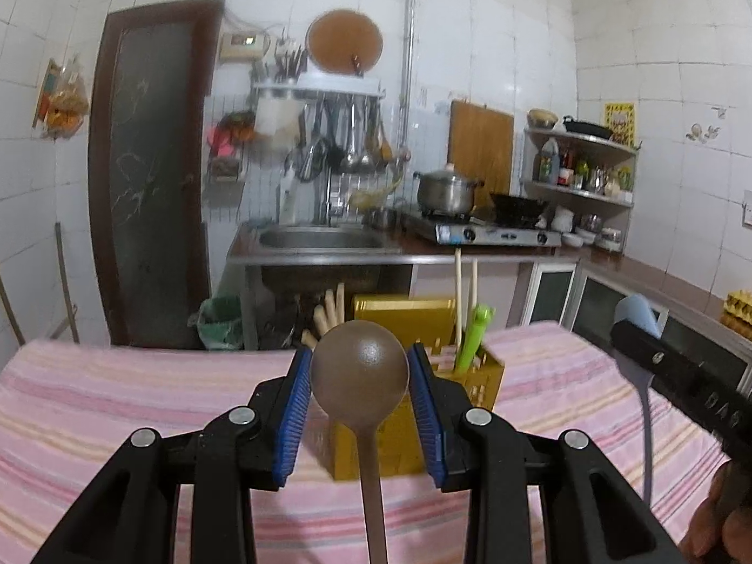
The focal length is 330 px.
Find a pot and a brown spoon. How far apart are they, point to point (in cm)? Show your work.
Pot: at (447, 192), depth ≈ 127.3 cm
Brown spoon: at (360, 370), depth ≈ 11.4 cm
Offset across the image ≈ 49.7 cm
Depth offset = 127.3 − 11.4 = 115.9 cm
Distance = √(offset across the image² + depth offset²) = √(49.7² + 115.9²) = 126.1 cm
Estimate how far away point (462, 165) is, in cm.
164.8
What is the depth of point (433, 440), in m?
0.074
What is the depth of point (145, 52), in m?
1.089
